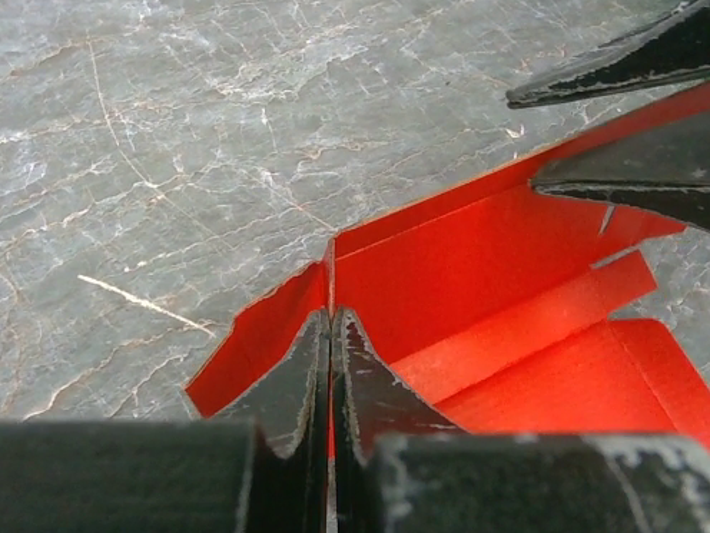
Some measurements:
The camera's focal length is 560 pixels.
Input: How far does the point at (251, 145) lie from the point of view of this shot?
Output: 29.8 centimetres
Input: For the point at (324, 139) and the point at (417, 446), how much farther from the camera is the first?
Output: 27.1 centimetres
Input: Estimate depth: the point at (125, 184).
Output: 27.7 centimetres
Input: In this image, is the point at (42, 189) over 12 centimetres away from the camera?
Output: yes
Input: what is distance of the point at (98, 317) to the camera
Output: 24.2 centimetres
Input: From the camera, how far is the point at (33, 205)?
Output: 26.6 centimetres
